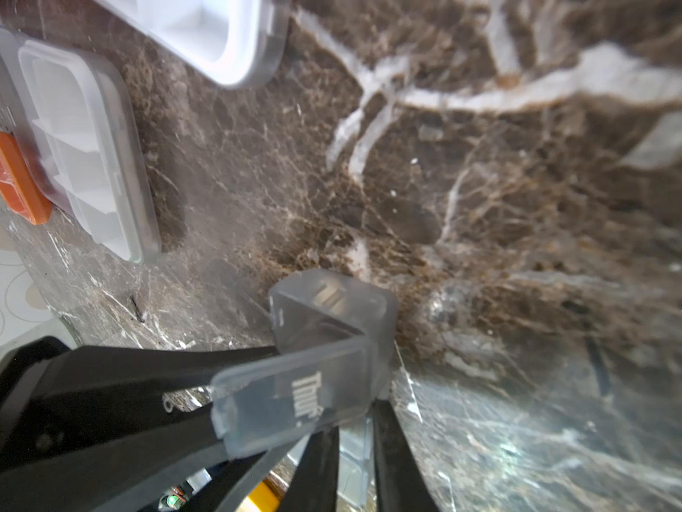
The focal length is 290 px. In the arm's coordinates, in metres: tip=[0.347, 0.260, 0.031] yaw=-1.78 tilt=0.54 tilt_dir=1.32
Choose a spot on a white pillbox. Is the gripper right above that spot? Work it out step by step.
White pillbox: at (214, 34)
Where the gripper would land: (381, 380)
Gap right in the picture ≈ -0.055 m
Gap up in the picture ≈ 0.105 m
Picture right, in the arm's axes = (cos(yaw), sin(yaw)) = (cos(-1.78), sin(-1.78)) = (-0.208, -0.978)
Picture up, in the arm's axes = (-sin(yaw), cos(yaw)) = (0.978, -0.208)
Move = gap right × picture right + gap up × picture up = -0.055 × (-0.208, -0.978) + 0.105 × (0.978, -0.208) = (0.114, 0.032) m
Target = tip + move = (0.347, 0.260) + (0.114, 0.032) = (0.461, 0.292) m
Distance to move = √(0.114² + 0.032²) = 0.118 m
Lined up (within 0.02 m)? 0.118 ≥ 0.02, so no
